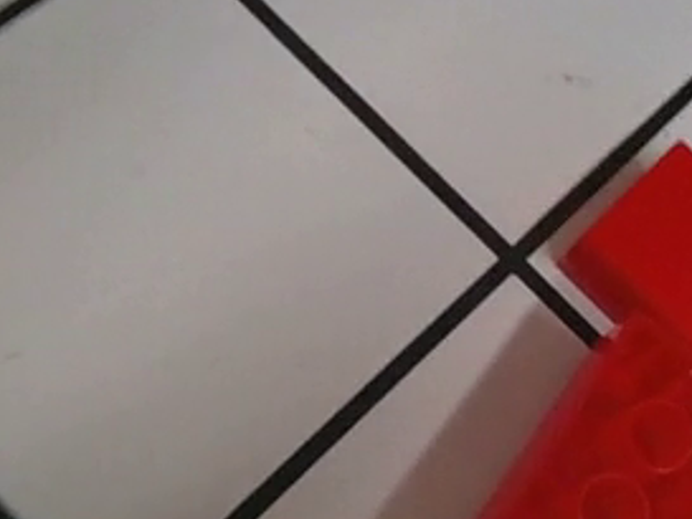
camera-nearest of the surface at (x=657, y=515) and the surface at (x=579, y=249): the surface at (x=657, y=515)
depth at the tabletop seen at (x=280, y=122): 20.1 cm
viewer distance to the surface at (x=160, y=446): 17.6 cm
